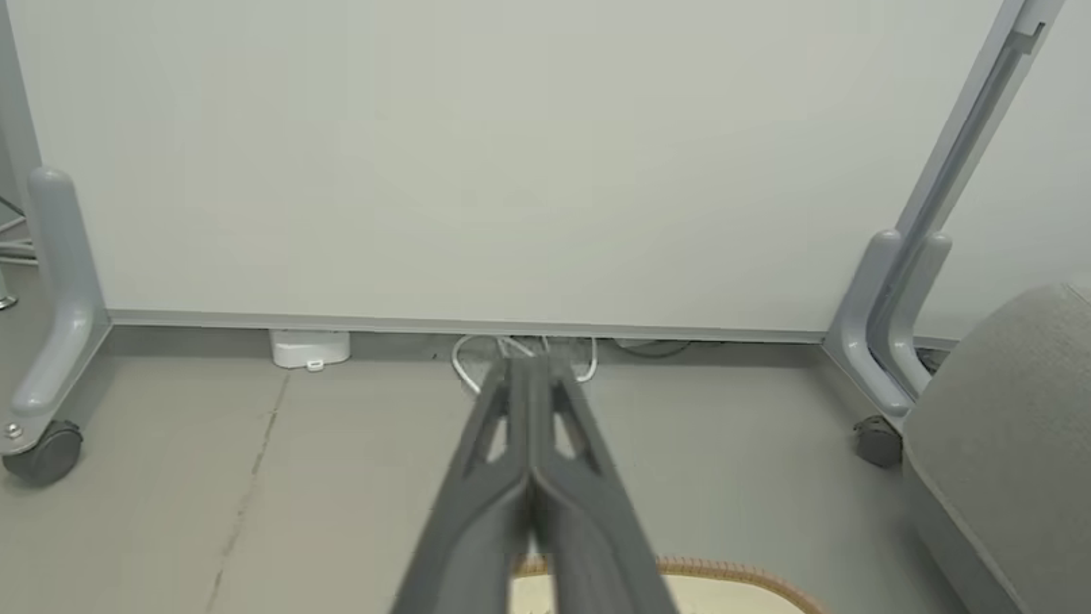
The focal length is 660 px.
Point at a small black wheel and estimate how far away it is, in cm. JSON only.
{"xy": [45, 460], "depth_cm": 60.9}
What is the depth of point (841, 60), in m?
0.69
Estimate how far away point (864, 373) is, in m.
0.87
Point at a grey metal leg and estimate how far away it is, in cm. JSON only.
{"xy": [57, 223], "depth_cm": 65.7}
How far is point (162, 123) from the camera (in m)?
0.63
